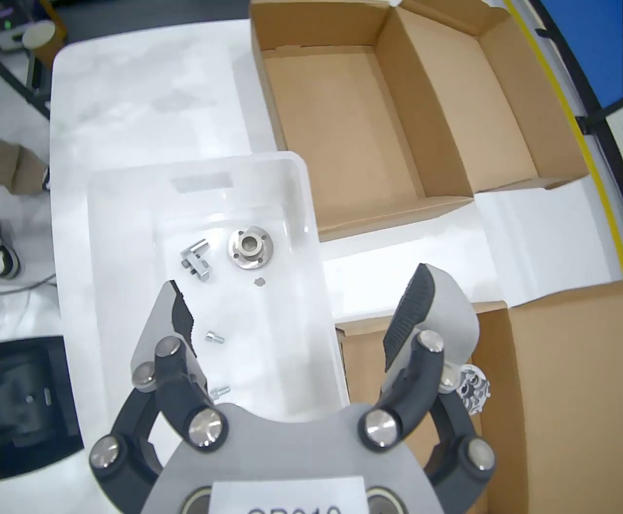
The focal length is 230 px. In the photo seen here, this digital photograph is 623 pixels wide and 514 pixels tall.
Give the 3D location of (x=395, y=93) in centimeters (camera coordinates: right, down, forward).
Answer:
(15.0, -25.8, 35.1)

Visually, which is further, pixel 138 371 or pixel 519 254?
pixel 519 254

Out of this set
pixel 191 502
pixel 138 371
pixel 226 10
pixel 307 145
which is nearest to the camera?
pixel 191 502

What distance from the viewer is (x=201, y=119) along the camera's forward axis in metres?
0.323

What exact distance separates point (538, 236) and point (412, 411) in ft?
1.710

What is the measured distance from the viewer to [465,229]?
1.163ft

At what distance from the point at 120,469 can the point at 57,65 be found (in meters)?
0.523

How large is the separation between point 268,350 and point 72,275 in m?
0.254

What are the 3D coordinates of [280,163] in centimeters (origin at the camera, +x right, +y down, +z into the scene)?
(-2.1, -9.3, 23.2)

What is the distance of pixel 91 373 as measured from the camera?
26.2 cm

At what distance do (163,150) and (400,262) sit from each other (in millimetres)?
363

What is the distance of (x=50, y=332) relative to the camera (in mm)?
262

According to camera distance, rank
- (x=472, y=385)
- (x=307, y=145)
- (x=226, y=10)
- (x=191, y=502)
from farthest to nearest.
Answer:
(x=226, y=10), (x=307, y=145), (x=472, y=385), (x=191, y=502)

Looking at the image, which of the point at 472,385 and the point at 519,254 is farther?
the point at 519,254

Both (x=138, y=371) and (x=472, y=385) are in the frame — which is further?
(x=472, y=385)

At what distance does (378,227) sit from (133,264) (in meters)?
0.308

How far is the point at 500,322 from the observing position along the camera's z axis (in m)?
0.272

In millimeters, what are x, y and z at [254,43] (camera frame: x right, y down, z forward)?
(-63, -295, 303)

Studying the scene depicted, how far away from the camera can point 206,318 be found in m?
0.289

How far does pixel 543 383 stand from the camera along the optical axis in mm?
256

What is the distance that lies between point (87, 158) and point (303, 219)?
12.01 inches

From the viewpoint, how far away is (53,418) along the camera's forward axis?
24.5 cm

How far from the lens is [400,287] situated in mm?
326
